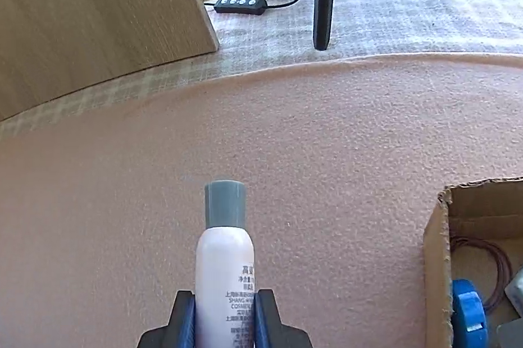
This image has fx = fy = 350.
Prompt: Along the horizontal axis of the image, is the grey cap seen at (226,205) left or right of the blue tape roll?
Response: left

Prompt: When the grey cap seen at (226,205) is moved to the cardboard box seen at (436,249), does it go right or left in the photo?
Response: right

Prompt: Answer down or up: on screen, which way is the blue tape roll from the cardboard box seen at (436,249)?
Response: down

Prompt: Say whether the grey cap seen at (226,205) appears up or down from the blue tape roll in the image.
Response: up

